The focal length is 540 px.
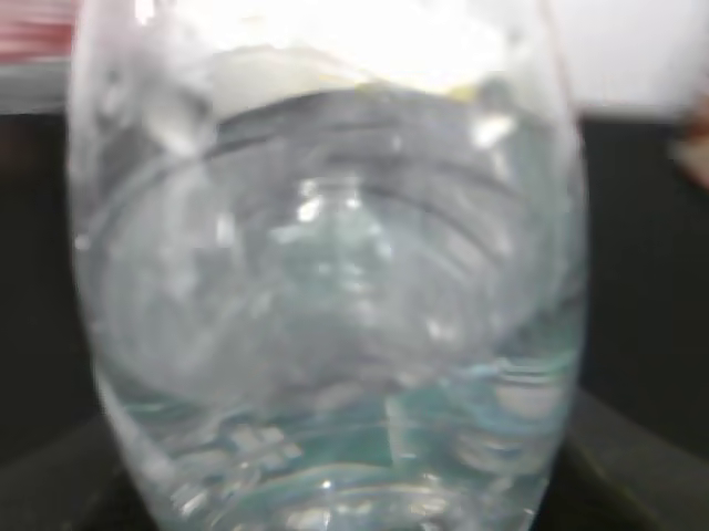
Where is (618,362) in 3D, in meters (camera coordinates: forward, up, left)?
(0.167, -0.036, -0.080)

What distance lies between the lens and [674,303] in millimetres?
185

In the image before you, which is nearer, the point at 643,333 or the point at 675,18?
the point at 643,333

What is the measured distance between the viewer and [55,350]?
183 mm

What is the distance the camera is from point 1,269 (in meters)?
0.22

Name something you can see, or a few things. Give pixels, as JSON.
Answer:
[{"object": "bottle", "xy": [332, 310]}]

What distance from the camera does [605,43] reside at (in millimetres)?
328

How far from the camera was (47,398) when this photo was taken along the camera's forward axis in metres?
0.17

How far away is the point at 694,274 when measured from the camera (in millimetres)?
194

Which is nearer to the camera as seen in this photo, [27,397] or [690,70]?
[27,397]

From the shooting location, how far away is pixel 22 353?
0.18 meters

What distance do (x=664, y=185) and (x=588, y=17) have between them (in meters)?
0.14

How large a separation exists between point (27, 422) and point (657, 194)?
24.9cm

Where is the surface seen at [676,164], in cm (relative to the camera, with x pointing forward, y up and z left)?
(25.5, 3.8, -14.8)

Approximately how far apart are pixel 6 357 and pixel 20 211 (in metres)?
0.09

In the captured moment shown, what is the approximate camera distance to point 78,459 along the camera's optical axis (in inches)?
2.83

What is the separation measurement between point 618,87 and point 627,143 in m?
0.08
